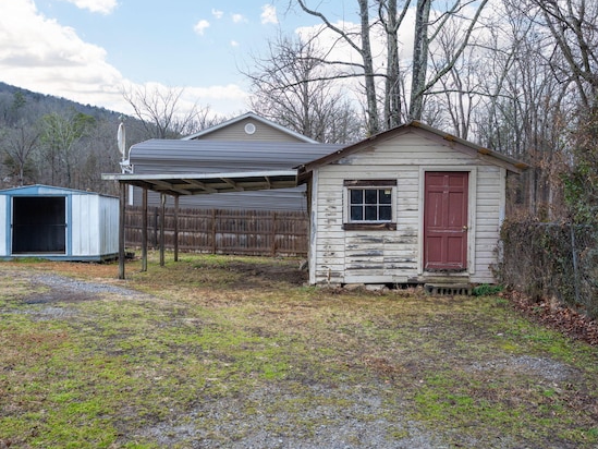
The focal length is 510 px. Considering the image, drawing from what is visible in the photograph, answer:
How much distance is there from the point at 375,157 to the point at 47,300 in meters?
5.90

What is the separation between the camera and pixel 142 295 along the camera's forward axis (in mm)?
8430

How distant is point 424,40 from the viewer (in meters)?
16.3

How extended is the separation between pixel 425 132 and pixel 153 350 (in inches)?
244

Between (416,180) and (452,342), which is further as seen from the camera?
(416,180)

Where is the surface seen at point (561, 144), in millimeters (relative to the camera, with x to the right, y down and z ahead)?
(3833, -1170, 7471)

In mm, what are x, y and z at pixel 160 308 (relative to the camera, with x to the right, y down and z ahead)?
(-1998, 1219, 7371)

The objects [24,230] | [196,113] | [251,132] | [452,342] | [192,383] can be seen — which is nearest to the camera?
[192,383]

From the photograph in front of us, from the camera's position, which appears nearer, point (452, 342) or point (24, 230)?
point (452, 342)

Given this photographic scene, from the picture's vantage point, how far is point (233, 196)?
1815cm

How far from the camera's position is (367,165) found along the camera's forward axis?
9.28 meters

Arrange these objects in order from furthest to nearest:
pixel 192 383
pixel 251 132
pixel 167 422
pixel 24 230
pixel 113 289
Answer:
pixel 251 132
pixel 24 230
pixel 113 289
pixel 192 383
pixel 167 422

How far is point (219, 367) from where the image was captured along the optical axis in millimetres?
4667

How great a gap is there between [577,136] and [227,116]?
36.8 m

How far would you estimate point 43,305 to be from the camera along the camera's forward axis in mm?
7229

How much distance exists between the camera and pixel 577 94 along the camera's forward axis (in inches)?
502

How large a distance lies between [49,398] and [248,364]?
171 centimetres

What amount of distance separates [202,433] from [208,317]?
12.0 ft

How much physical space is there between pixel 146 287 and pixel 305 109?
23.8m

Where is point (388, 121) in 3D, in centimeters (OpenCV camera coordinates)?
(291, -336, 1664)

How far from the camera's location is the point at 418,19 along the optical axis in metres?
15.8

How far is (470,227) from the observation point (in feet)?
30.1

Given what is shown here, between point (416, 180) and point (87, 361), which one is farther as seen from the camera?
point (416, 180)
